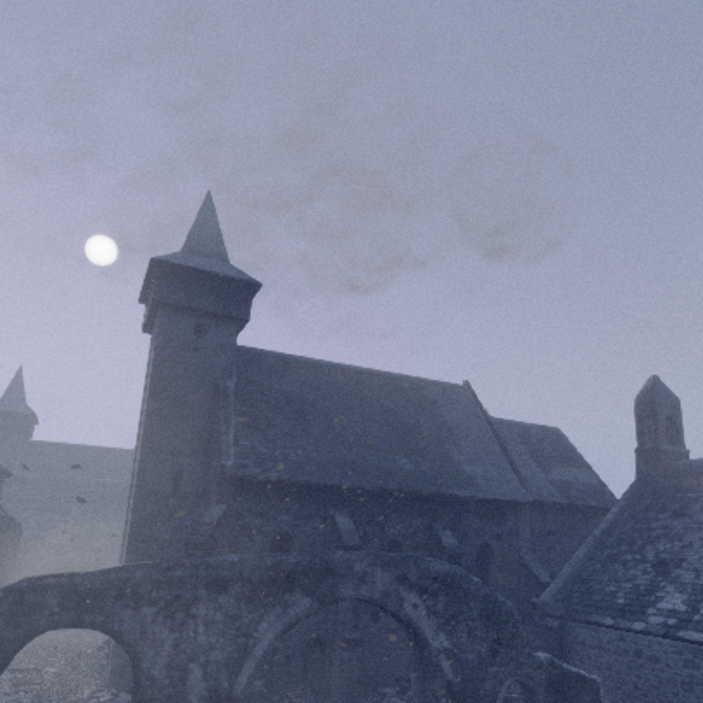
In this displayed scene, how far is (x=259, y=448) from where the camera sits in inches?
780

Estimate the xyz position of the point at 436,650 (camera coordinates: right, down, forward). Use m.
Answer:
(2.43, 8.62, 14.98)

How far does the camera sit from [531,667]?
15780 millimetres

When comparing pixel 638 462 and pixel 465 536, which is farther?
pixel 638 462

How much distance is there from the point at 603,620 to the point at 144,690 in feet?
47.5

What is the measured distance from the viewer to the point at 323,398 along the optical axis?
23.7 metres

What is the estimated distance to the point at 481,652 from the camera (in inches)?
607

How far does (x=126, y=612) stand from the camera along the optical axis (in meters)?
12.8

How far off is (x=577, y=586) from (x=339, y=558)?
10932 millimetres

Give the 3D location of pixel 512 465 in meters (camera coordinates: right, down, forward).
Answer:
(7.35, 5.34, 24.63)

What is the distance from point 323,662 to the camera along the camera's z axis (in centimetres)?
1785

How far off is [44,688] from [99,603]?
279 inches

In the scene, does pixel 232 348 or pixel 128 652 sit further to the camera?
pixel 232 348

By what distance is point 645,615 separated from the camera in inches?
661

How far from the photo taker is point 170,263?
72.2 ft

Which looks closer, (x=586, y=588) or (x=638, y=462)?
(x=586, y=588)

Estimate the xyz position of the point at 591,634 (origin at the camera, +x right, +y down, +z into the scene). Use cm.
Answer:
(836, 993, 1812)

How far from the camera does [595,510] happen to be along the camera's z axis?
25.3m

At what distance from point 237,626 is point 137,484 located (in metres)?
7.89

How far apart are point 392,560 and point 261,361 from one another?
11558 millimetres

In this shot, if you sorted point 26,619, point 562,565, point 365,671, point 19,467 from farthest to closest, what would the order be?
point 19,467
point 562,565
point 365,671
point 26,619

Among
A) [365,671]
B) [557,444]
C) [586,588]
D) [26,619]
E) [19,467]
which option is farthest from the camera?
[19,467]

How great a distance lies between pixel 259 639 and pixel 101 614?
12.7 feet
